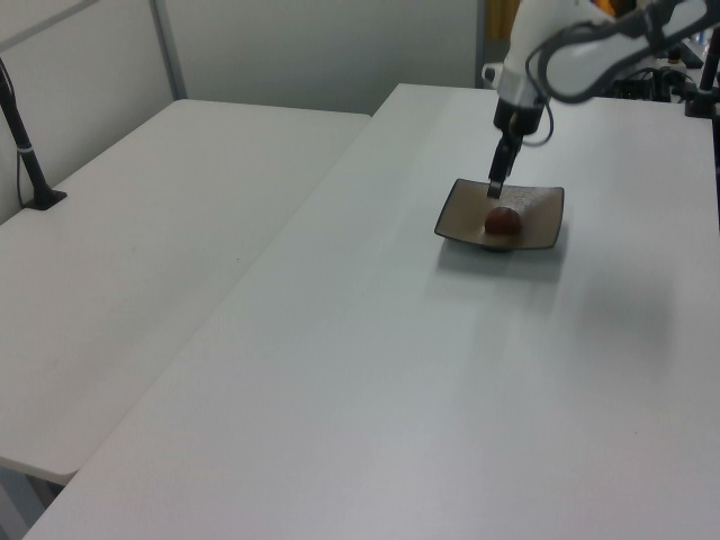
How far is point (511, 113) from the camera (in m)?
1.107
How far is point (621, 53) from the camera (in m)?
0.904
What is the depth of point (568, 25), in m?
1.013
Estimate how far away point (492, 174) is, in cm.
113.7
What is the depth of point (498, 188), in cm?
116.5
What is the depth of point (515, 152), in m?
1.151
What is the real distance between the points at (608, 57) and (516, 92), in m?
0.186
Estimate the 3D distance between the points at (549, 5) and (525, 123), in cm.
18.7
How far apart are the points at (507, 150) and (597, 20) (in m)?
0.230
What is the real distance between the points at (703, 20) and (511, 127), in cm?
33.0
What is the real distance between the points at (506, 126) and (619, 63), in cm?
23.8
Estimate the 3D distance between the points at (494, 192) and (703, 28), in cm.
40.8
